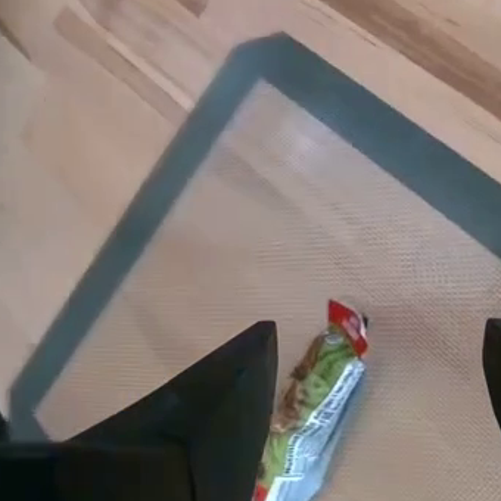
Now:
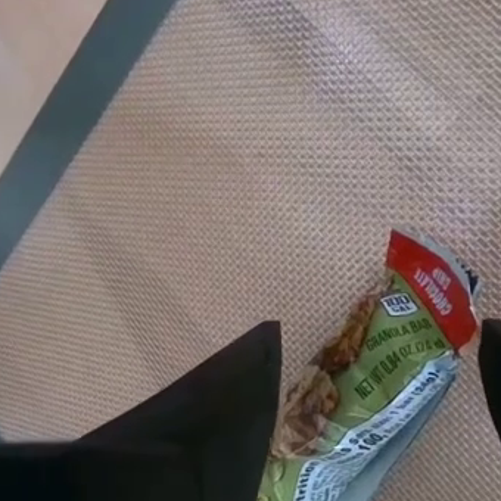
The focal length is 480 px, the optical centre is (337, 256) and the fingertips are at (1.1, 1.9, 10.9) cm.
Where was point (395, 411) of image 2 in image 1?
[335, 395]
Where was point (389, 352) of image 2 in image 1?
[328, 362]
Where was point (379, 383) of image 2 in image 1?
[324, 380]
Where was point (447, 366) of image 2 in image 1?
[357, 365]
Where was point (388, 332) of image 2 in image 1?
[327, 352]
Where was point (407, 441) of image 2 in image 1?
[346, 418]
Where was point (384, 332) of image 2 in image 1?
[325, 352]
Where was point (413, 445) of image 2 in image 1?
[352, 424]
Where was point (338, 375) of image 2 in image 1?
[303, 379]
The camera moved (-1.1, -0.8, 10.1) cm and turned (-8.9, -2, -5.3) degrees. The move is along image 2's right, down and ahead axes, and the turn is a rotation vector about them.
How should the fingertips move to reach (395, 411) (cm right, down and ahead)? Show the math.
Match in image 1: (335, 395)
Lens distortion: small
Without the rotation = (335, 395) rotated by (8.9, 2, 5.3) degrees = (343, 317)
Shift in y = 317 − 411 = -94 px
Pixels from centre = 317 − 256 = 61 px
Depth = (focal length × move down − pixels from centre × move ahead) / shift = (480 × (-0.8) − 61 × 10.1) / (-94) = (-384 − 616.1) / (-94) = -1000.1 / (-94) = 10.6 cm
Right of the camera = (x − centre x) × depth / focal length = (395 − 337) × 10.6 / 480 = 1.3 cm
Down from the camera = (y − centre y) × depth / focal length = (411 − 256) × 10.6 / 480 = 3.4 cm
Offset = (right, down, depth) − fingertips = (1.3, 3.4, 10.6) − (1.1, 1.9, 10.9) = (0.2, 1.5, -0.3) cm
Is that point where the fingertips would close? maybe
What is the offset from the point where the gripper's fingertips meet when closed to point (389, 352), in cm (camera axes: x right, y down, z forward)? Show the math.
Match in image 1: (328, 362)
Lens distortion: small
Without the rotation = (328, 362) rotated by (8.9, 2, 5.3) degrees = (339, 285)
Shift in y = 285 − 352 = -67 px
Pixels from centre = 285 − 256 = 29 px
Depth = (focal length × move down − pixels from centre × move ahead) / shift = (480 × (-0.8) − 29 × 10.1) / (-67) = (-384 − 292.9) / (-67) = -676.9 / (-67) = 10.1 cm
Right of the camera = (x − centre x) × depth / focal length = (389 − 337) × 10.1 / 480 = 1.1 cm
Down from the camera = (y − centre y) × depth / focal length = (352 − 256) × 10.1 / 480 = 2.0 cm
Offset = (right, down, depth) − fingertips = (1.1, 2.0, 10.1) − (1.1, 1.9, 10.9) = (0.0, 0.1, -0.8) cm
Is that point where the fingertips would close? yes
